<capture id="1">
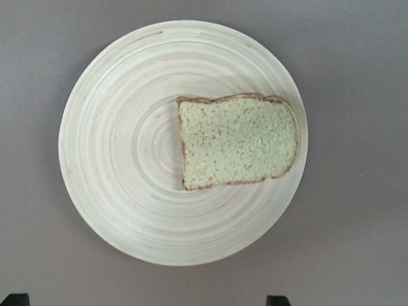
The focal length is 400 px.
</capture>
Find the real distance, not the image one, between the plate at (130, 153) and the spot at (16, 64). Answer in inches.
6.8 in
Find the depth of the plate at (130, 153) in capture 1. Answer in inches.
19.6 in
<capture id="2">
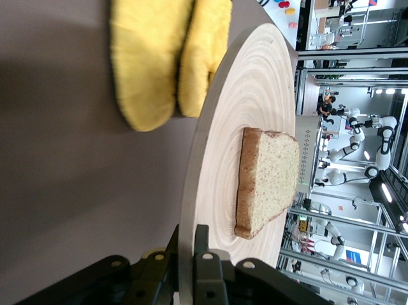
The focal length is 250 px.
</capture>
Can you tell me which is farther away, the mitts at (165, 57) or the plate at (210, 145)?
the mitts
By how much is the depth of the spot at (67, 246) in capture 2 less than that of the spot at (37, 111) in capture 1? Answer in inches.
10.4 in
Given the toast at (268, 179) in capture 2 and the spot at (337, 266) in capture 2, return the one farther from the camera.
the spot at (337, 266) in capture 2
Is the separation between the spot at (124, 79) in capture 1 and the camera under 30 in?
yes
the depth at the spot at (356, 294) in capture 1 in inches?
24.6 in
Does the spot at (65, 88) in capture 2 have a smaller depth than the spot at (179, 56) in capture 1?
yes
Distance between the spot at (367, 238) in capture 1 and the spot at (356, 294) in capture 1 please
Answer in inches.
3.7 in
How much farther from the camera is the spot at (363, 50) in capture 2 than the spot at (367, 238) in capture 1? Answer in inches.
20.7 in
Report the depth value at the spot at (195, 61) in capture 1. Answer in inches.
19.0 in
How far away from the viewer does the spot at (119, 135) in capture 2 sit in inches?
10.0 in
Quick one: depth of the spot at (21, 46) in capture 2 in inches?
6.5 in
